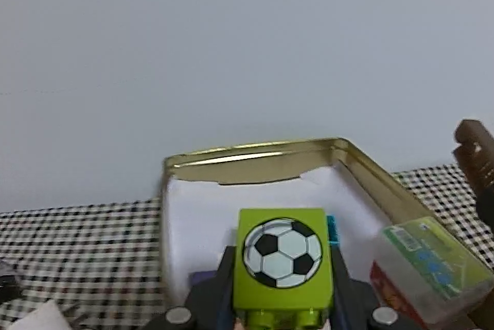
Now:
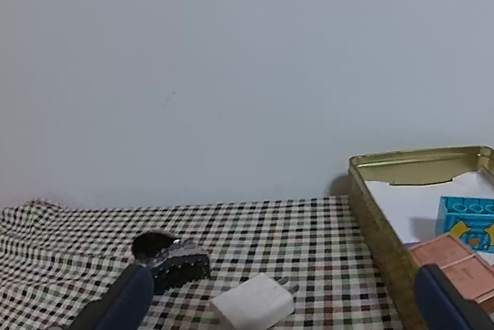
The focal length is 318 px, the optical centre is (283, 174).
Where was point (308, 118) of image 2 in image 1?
[126, 114]
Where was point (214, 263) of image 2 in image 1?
[28, 280]
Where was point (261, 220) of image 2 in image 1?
[80, 229]
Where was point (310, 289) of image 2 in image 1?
[101, 316]
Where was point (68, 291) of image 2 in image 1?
out of view
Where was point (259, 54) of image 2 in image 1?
[73, 46]
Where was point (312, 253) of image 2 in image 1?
[114, 272]
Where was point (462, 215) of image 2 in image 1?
hidden
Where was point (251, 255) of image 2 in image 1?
[60, 272]
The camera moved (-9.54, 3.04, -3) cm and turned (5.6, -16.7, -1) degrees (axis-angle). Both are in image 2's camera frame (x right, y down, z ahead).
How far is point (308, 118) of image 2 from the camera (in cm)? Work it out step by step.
Match in image 1: (126, 114)
Lens distortion: too large to triangulate
Depth ≈ 35.4 cm
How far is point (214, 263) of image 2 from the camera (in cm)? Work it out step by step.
Match in image 1: (28, 280)
Lens distortion: too large to triangulate
Depth ≈ 26.9 cm
